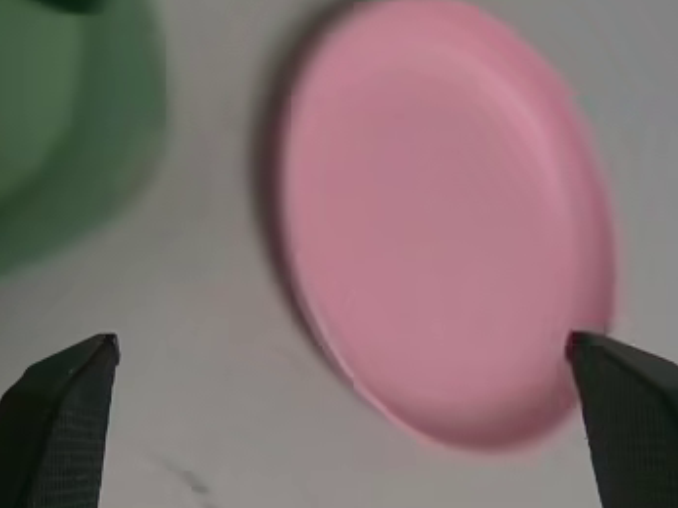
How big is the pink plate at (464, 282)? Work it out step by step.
Actual span ~ 19.0 cm
Edge pixels: (374, 2), (516, 445)
Apparent span = sqrt((516 - 374)**2 + (445 - 2)**2) = 465 px
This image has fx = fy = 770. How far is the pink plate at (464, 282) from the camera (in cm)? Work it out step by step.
Distance = focal length * actual span / apparent span = 770 * 19.0 / 465 = 31.5 cm
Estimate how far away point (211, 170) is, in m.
0.270
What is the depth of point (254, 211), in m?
0.278
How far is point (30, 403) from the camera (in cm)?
9.8
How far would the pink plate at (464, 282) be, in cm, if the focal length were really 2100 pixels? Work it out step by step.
Distance = focal length * actual span / apparent span = 2100 * 19.0 / 465 = 85.8 cm
